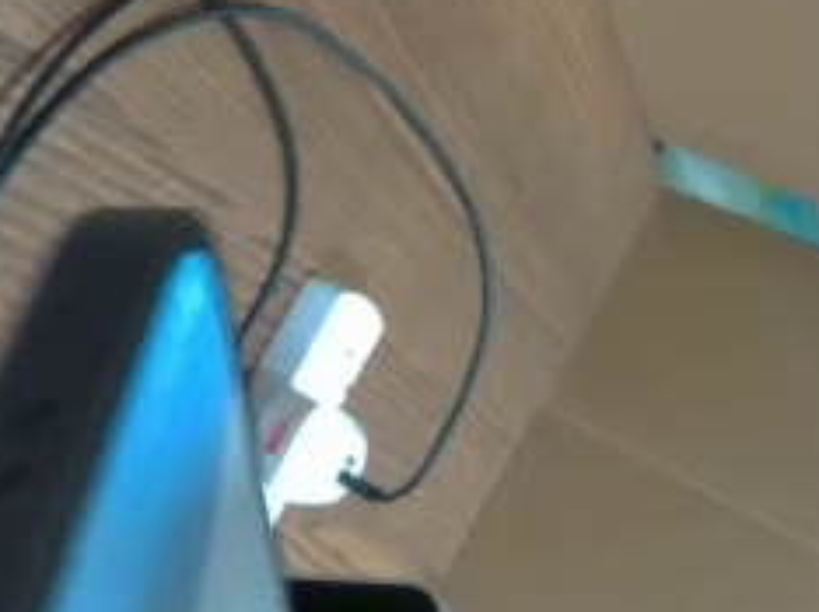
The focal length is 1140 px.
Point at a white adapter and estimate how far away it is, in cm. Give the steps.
Pixel: (330, 330)
Opposite edges: (299, 501), (323, 282)
Size in the image = √((323 - 299)² + (501 - 282)²) = 220 px
Actual size ≈ 11.0 cm
Distance from the camera = focal length × actual size / size in the image = 1140 × 11.0 / 220 = 57.0 cm
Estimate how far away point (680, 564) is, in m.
0.847
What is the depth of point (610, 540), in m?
0.876
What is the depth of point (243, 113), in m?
0.495
